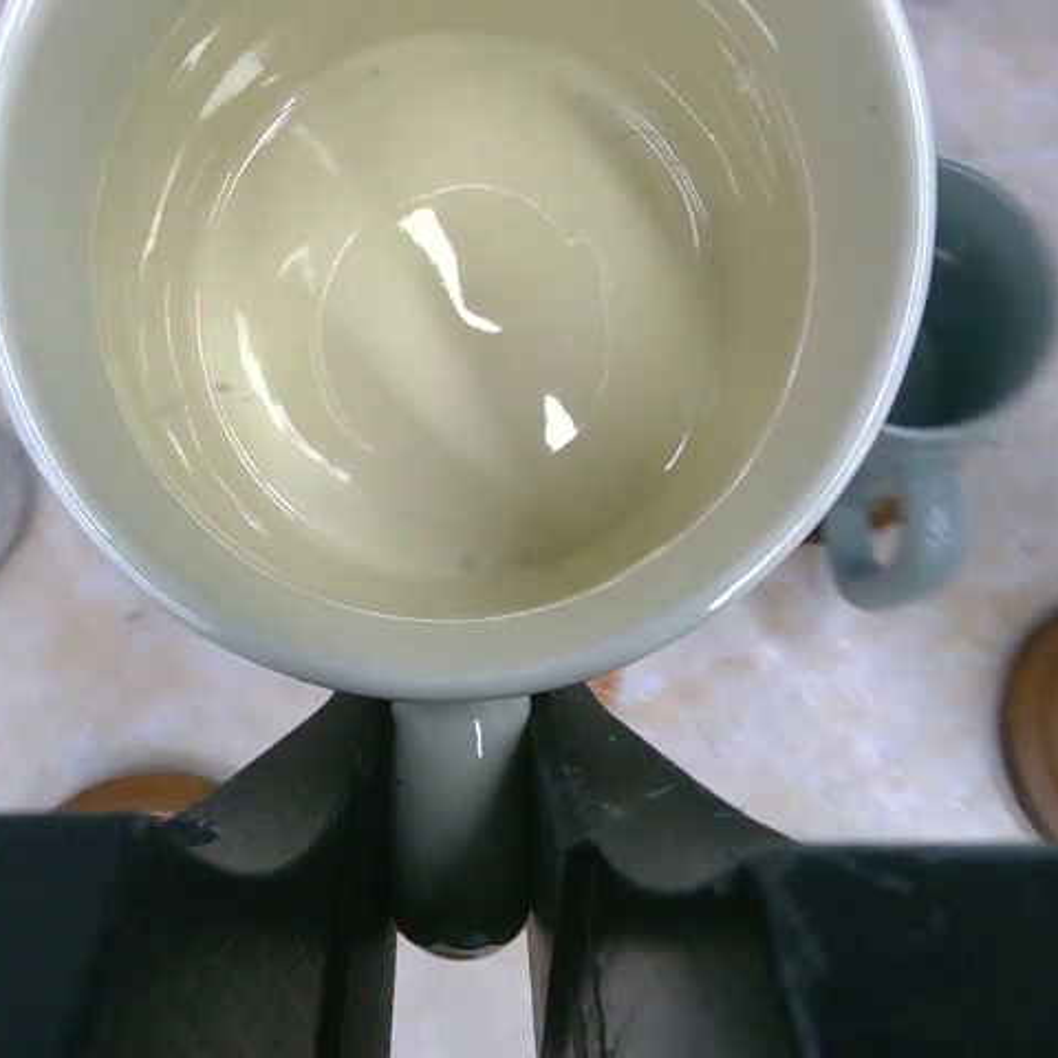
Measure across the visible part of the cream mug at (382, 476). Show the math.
True size: about 8.2 cm
Endpoints: (45, 476), (847, 476)
Size in pixels = 847 - 45 = 802 px
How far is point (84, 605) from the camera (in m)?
0.36
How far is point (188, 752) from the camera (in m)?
0.35
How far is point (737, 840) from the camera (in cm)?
7.2
